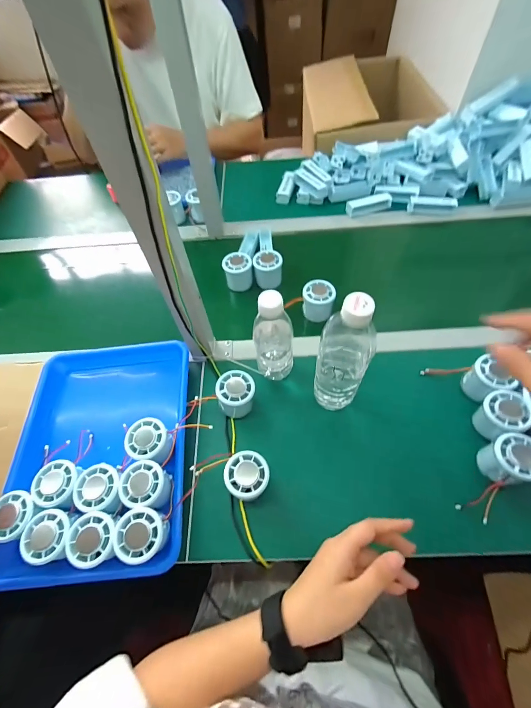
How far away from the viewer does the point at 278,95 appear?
2.210 meters

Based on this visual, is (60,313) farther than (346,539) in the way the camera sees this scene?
Yes

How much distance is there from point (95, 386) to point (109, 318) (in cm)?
104.1

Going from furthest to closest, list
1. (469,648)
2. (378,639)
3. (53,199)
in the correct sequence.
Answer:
(53,199)
(469,648)
(378,639)

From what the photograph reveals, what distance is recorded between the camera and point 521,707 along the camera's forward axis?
0.418 m

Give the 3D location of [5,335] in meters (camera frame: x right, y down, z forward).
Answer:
(-0.947, -0.068, 1.139)

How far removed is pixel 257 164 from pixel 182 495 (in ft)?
2.948

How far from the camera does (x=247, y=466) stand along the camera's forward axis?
0.408 m

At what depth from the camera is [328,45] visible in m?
2.015

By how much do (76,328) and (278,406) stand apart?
1214mm

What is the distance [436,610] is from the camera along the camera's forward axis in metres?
0.587

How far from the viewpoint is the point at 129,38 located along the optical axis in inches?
26.80

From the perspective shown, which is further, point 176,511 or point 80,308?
point 80,308

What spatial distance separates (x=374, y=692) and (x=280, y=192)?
0.906 meters

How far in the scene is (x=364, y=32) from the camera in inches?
73.56

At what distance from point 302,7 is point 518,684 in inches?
114.28

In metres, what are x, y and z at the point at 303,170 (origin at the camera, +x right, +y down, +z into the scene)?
(0.096, -0.467, 0.797)

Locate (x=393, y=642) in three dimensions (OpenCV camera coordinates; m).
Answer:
(0.191, 0.434, 0.479)

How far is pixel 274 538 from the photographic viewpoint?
19.16 inches

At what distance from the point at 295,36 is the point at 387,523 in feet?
8.967

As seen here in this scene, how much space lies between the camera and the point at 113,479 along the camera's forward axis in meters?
0.404

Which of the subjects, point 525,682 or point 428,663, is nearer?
point 525,682

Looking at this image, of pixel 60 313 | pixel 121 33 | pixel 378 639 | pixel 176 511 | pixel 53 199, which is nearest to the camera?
pixel 176 511
